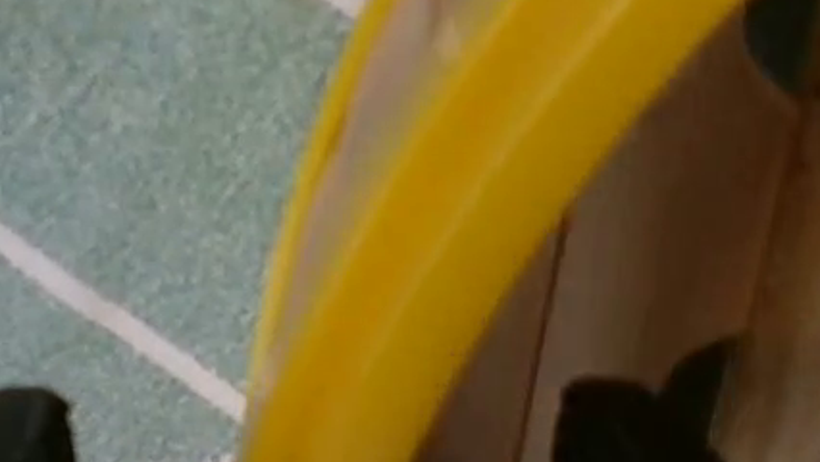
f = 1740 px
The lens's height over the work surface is 14.3 centimetres.
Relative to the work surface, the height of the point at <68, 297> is 0.0 centimetres.
